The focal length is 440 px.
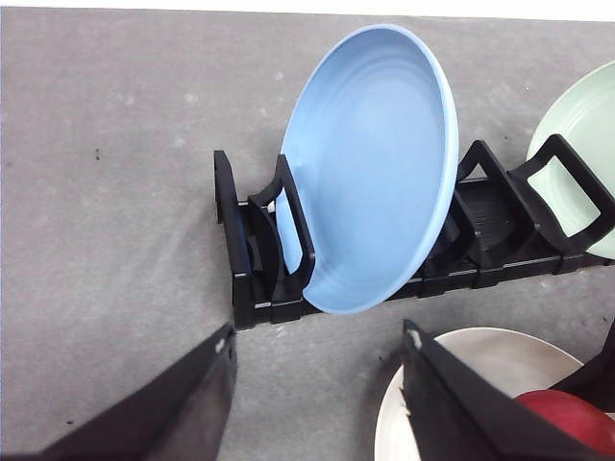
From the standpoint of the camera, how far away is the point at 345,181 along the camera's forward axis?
1.164 feet

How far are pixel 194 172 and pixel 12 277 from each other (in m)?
0.18

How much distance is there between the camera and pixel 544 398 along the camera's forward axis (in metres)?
0.25

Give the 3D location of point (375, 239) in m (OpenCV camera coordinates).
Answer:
(0.040, 0.007, 0.317)

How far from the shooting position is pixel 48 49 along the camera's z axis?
20.67 inches

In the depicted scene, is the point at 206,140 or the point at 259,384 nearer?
the point at 259,384

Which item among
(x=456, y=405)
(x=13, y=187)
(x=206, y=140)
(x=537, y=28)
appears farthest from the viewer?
(x=537, y=28)

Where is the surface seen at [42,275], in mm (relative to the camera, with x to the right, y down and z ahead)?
(-219, 36, 346)

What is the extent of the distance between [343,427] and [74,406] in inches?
7.17

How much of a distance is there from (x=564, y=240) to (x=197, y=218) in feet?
1.12

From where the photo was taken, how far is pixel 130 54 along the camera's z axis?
0.54m

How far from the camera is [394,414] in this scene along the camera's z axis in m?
0.31

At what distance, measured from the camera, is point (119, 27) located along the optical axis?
0.58m

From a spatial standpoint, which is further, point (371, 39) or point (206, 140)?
point (206, 140)

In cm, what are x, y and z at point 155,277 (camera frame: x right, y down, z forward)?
(-13.5, 3.9, 35.9)

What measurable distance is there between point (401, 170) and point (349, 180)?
62 mm

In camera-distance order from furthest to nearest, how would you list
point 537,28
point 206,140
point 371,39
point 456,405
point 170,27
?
1. point 537,28
2. point 170,27
3. point 206,140
4. point 371,39
5. point 456,405

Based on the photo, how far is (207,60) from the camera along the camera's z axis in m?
0.56

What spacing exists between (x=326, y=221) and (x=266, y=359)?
12.2cm

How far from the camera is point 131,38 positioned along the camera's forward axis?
0.56 m

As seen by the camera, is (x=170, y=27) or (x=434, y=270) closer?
(x=434, y=270)

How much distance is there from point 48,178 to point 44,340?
16.5 cm

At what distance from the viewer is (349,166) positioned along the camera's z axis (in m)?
0.35
